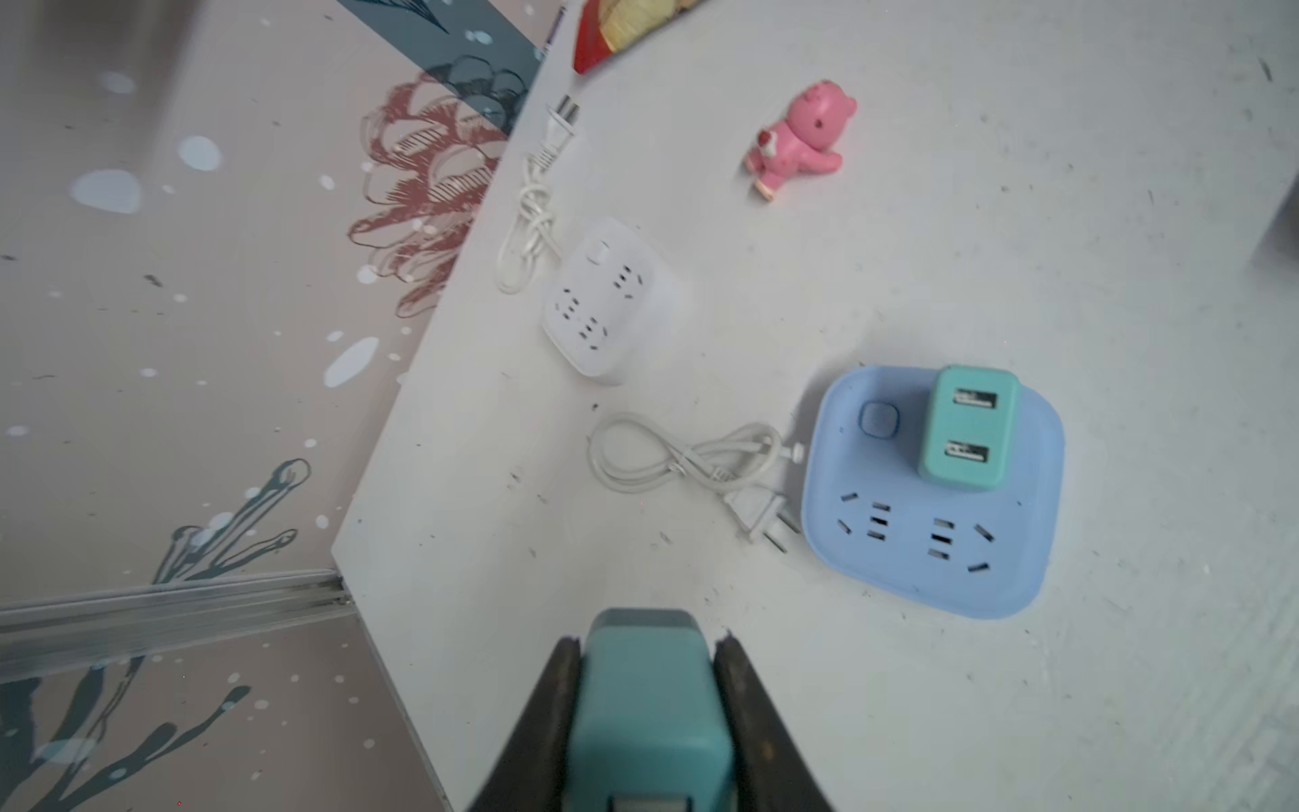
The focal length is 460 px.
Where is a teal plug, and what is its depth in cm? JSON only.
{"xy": [976, 396], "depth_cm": 16.5}
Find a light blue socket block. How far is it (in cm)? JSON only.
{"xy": [863, 488], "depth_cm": 22.0}
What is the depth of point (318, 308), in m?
0.45
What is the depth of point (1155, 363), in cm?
19.4
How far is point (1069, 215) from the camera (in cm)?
21.7
